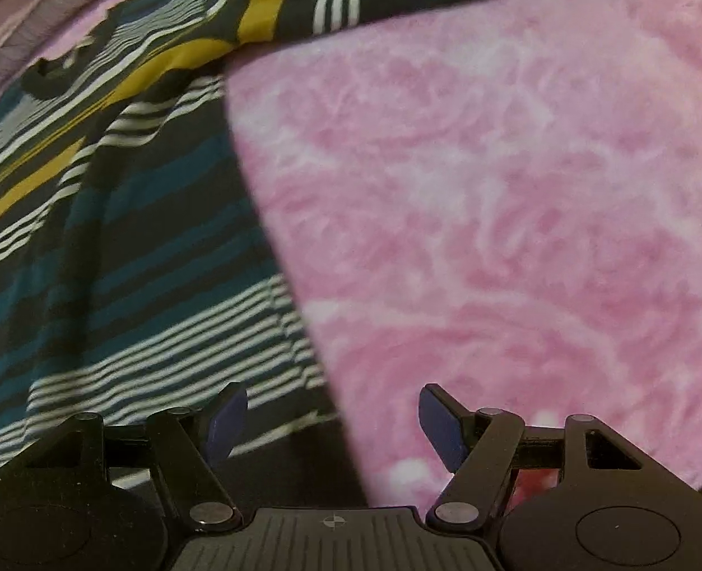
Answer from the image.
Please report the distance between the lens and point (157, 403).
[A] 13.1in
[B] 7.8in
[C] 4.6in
[B]

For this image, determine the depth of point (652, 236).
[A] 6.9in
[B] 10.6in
[A]

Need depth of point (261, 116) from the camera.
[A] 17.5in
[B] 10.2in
[B]

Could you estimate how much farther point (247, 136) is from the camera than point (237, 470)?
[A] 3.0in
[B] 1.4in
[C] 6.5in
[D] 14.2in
[A]

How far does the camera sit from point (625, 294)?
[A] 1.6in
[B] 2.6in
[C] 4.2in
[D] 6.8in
[D]

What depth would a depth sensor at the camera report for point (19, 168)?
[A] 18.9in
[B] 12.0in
[B]

